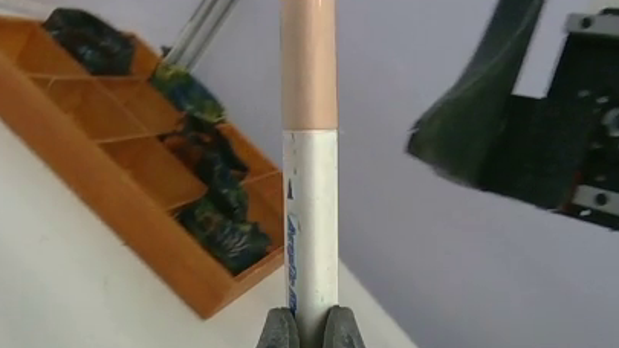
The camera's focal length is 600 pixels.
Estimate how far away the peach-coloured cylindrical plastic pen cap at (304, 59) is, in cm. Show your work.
Physical size ≈ 1.2 cm
Edge pixels: (281, 59), (335, 59)
Size in pixels = 335 − 281 = 54 px
Depth = focal length × physical size ÷ size in pixels = 600 × 1.2 ÷ 54 = 13.3 cm
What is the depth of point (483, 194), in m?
0.759
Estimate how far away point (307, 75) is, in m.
0.131
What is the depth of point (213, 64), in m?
0.915
